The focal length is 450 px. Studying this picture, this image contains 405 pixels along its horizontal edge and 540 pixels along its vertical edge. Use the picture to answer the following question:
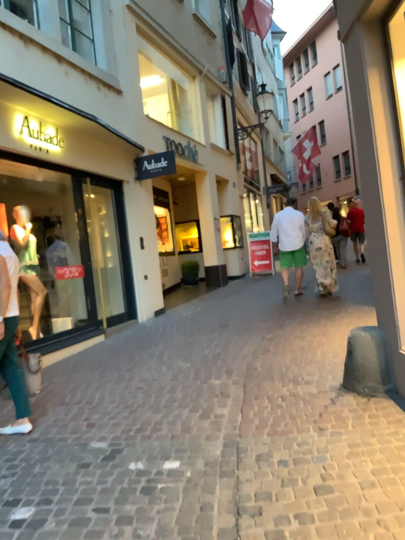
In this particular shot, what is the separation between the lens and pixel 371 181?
126 inches

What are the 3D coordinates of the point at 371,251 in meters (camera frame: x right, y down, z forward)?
(1.27, -0.10, 3.39)

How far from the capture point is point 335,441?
2.72m

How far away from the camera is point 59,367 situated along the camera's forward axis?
499 cm

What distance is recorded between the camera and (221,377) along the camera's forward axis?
4.20 m

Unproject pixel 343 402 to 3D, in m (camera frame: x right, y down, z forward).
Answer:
(1.02, 0.99, 3.25)

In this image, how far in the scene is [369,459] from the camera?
2.47m

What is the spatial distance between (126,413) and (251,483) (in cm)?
140

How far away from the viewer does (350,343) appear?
3.47 m

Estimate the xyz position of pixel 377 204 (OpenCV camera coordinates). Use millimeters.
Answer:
(1256, -425, 3238)

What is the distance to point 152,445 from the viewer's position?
2949 millimetres

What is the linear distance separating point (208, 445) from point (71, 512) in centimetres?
94

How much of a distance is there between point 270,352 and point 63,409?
218 centimetres

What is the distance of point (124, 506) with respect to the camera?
7.52 feet

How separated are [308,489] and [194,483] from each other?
61 cm

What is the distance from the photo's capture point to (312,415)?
3.12 metres
